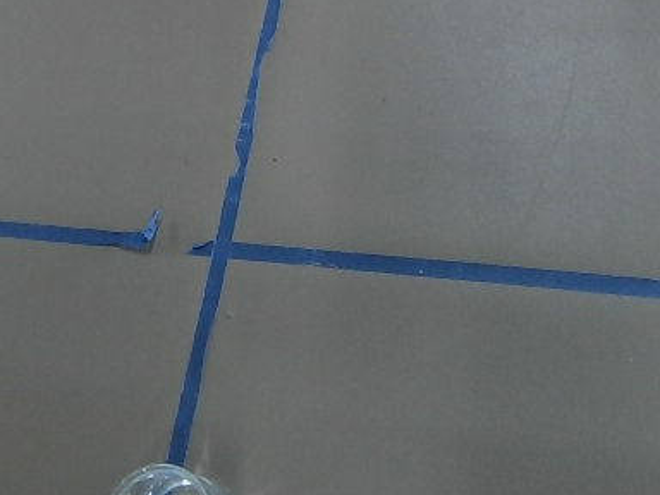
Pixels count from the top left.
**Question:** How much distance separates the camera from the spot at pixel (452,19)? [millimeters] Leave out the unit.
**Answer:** 477

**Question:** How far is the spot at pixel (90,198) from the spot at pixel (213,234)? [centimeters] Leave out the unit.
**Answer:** 8.3

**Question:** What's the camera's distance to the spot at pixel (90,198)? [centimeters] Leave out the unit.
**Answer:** 47.7

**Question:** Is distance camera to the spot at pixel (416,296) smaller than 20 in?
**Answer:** Yes.

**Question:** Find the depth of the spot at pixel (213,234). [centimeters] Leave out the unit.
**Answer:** 45.5

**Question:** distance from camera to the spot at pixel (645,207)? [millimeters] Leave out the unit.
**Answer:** 421

